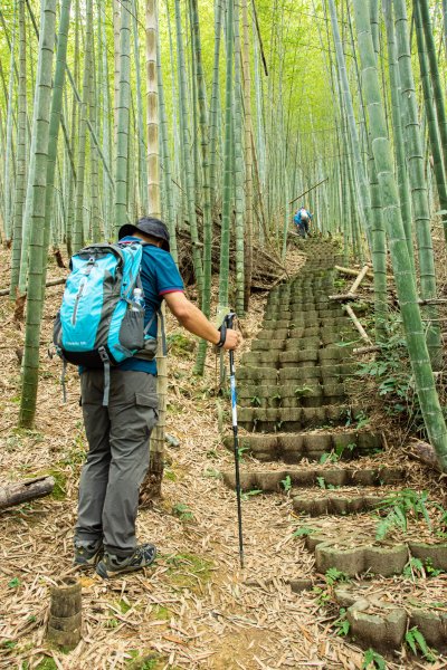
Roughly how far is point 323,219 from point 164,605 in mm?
13506

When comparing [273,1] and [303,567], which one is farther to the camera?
[273,1]

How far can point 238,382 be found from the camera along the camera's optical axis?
12.6 ft

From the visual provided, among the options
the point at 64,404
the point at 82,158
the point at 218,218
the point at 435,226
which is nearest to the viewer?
the point at 64,404

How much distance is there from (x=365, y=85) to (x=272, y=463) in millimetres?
2168

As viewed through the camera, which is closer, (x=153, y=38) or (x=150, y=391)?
(x=150, y=391)

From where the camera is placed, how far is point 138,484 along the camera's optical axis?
5.30 feet

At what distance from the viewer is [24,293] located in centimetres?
376

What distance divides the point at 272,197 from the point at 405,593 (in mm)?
8129

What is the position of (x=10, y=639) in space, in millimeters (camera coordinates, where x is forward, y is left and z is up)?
(1273, 588, -840)

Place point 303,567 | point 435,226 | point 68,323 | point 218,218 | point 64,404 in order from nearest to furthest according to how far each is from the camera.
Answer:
1. point 68,323
2. point 303,567
3. point 64,404
4. point 435,226
5. point 218,218

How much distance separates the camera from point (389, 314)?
10.6 ft

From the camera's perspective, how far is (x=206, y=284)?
3.77 m

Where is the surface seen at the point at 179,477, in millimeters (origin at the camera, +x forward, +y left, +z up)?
(2584, 247, -798)

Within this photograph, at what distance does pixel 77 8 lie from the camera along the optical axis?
3.83 meters

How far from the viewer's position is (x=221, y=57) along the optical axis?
8.25m

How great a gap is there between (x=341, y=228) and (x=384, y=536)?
1232 cm

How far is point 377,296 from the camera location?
10.8ft

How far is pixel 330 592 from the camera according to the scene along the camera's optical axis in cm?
177

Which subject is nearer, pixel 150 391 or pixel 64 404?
pixel 150 391

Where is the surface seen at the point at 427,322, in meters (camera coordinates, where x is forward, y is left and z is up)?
(2.62, -1.16, 0.07)

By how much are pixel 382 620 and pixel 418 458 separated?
1133 millimetres

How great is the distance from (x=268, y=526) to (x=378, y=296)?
182cm
